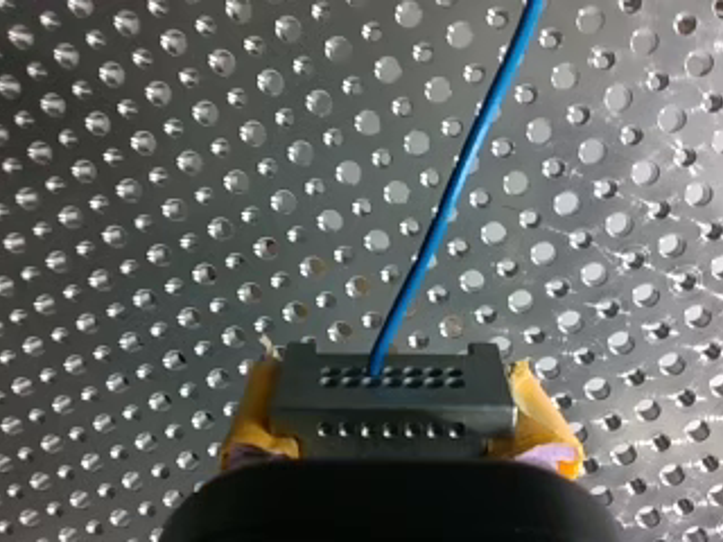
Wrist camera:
Operator: What's the depth of pixel x=706, y=25 in this frame (meters)? Reply in plain English.
Robot: Pixel x=706, y=25 sits about 0.231m away.
Operator: How far away does the grey connector seen at x=387, y=396 sit from the point where this was shot (meters)? Reply in plain English.
Robot: I'd estimate 0.120m.
Operator: Depth reading at pixel x=23, y=48 (meters)? Reply in plain English.
Robot: 0.275m.
Operator: Need depth of pixel x=218, y=439 from the camera. Answer in meters. Reply in plain English.
Robot: I'd say 0.290m.
Operator: Quick one: depth of pixel x=86, y=150 (meters)? Reply in plain English.
Robot: Approximately 0.277m.
Operator: camera to pixel x=100, y=220 distance pls
Answer in meters. Reply in plain English.
Robot: I'd estimate 0.282m.
Operator: The grey connector seen at x=387, y=396 and pixel x=86, y=150: distance (meters)? Reply in plain English.
Robot: I get 0.206m.
Operator: What's the distance from my viewpoint to pixel x=93, y=486 (meters)? Reply in plain English.
Robot: Pixel x=93, y=486 sits about 0.305m away.
